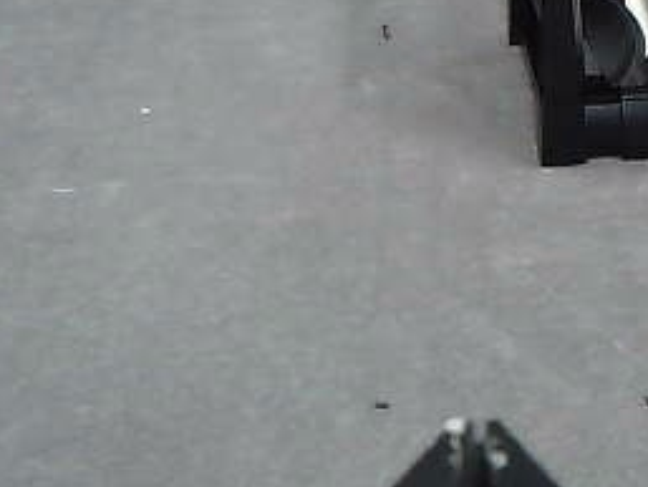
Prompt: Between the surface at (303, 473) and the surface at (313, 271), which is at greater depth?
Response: the surface at (313, 271)

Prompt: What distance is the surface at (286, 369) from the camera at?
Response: approximately 331 millimeters

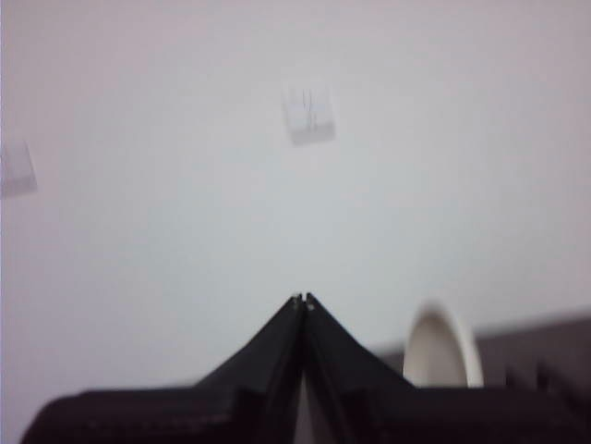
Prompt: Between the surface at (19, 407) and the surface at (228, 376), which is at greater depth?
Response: the surface at (19, 407)

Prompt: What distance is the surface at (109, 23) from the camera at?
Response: approximately 756 millimeters

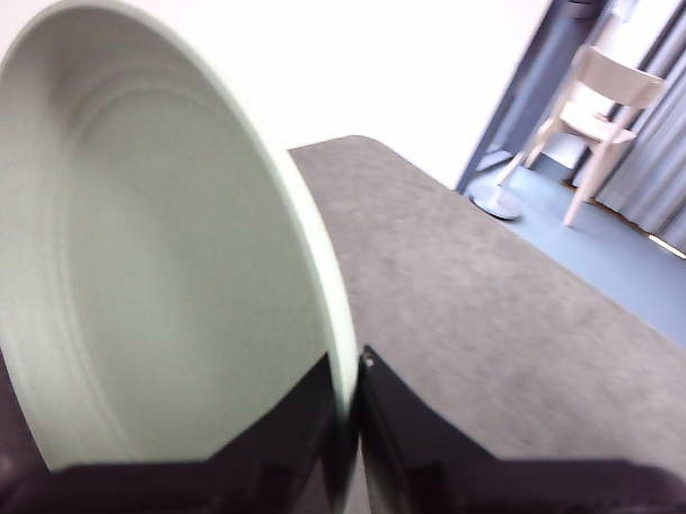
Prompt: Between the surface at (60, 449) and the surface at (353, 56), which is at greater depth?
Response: the surface at (353, 56)

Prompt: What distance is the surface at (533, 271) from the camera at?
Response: approximately 796 millimeters

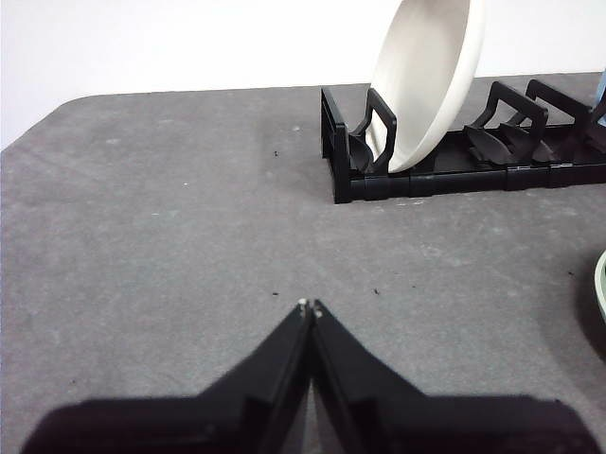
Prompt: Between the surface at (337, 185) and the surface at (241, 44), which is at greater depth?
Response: the surface at (241, 44)

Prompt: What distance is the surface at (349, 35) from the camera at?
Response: approximately 711 millimeters

